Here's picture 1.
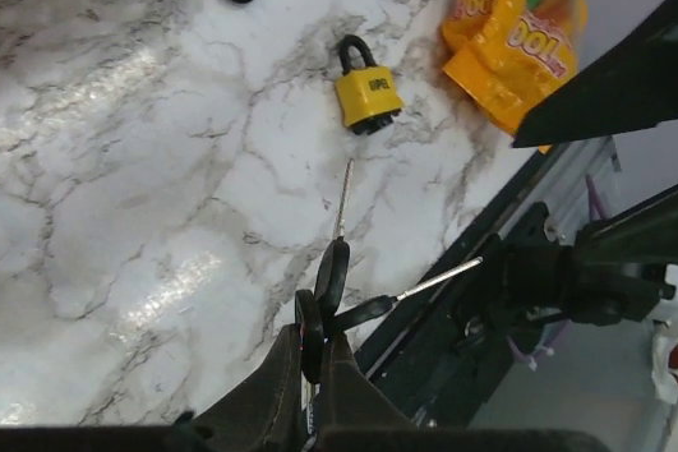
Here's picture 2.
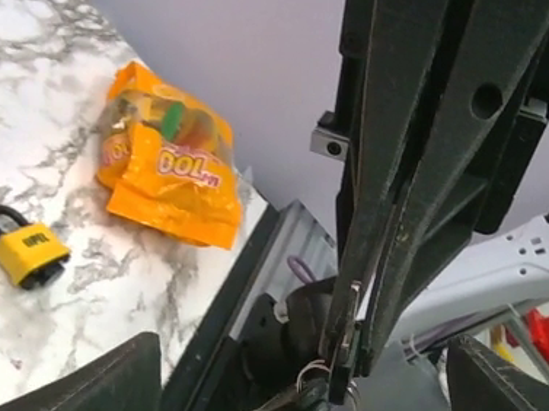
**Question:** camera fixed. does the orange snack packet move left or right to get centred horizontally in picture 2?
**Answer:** right

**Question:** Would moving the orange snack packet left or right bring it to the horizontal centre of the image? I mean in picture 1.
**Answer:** left

